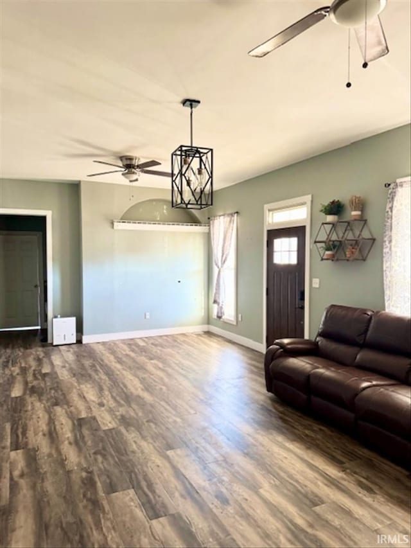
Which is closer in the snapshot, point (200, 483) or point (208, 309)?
point (200, 483)

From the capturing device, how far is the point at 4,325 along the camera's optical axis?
27.4 ft

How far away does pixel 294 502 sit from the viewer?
233 centimetres

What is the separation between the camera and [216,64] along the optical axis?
2.62 m

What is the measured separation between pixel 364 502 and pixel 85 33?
3.38 meters

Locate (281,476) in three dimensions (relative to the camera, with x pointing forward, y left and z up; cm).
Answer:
(261, -54, -143)

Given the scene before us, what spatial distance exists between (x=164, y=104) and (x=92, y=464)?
9.95 ft

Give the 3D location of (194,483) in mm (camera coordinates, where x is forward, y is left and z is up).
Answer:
(2539, 77, -1436)

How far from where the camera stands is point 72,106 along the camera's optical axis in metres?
3.37

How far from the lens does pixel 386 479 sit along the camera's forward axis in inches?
101

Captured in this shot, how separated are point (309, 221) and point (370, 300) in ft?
4.60

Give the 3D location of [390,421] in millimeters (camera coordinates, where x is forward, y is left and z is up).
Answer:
(2717, -1355, -1084)

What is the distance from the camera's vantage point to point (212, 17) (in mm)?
2125

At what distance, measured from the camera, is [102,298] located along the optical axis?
22.5 ft

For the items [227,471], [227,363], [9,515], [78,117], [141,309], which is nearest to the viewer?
[9,515]

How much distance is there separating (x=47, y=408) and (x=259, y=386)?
237cm

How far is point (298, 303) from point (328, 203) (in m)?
1.46

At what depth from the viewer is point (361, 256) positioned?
4.25 meters

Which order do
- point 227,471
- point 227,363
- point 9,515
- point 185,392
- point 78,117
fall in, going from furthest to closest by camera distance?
point 227,363, point 185,392, point 78,117, point 227,471, point 9,515

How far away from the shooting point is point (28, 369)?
519 cm

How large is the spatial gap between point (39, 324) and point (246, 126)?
22.8 ft

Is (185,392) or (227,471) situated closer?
(227,471)
